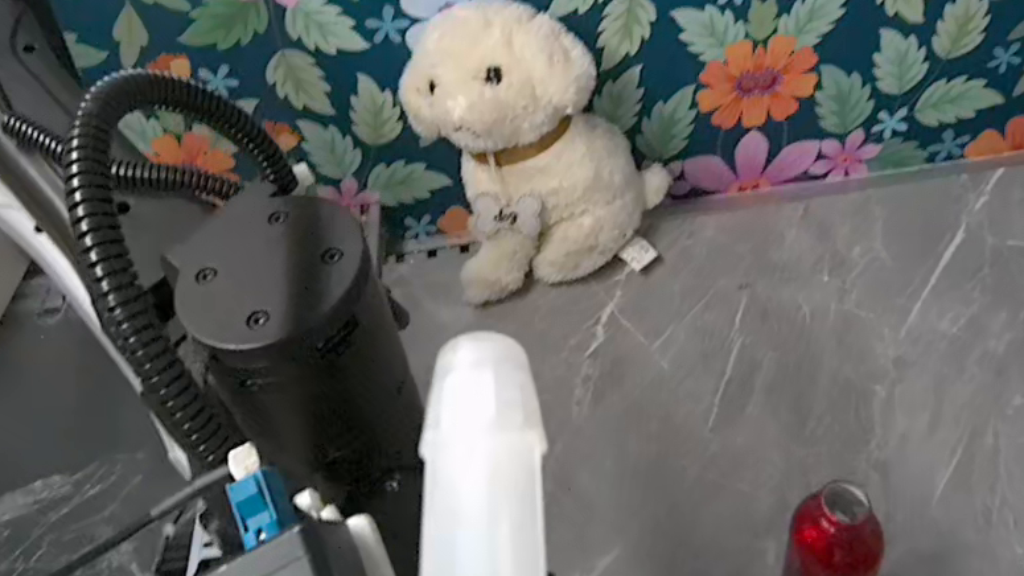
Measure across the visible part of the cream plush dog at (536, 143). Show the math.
Physical size ≈ 21.8 cm
Endpoints: (489, 1), (580, 276)
Size in the image = √((580 − 489)² + (276 − 1)²) = 290 px
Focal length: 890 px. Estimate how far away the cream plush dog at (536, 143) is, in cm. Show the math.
Depth = focal length × physical size / size in the image = 890 × 21.8 / 290 = 66.9 cm
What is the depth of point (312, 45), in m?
0.72
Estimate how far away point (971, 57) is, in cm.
75.7
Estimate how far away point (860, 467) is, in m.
0.60
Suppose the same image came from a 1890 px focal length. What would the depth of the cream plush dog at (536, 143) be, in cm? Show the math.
Depth = focal length × physical size / size in the image = 1890 × 21.8 / 290 = 142.1 cm
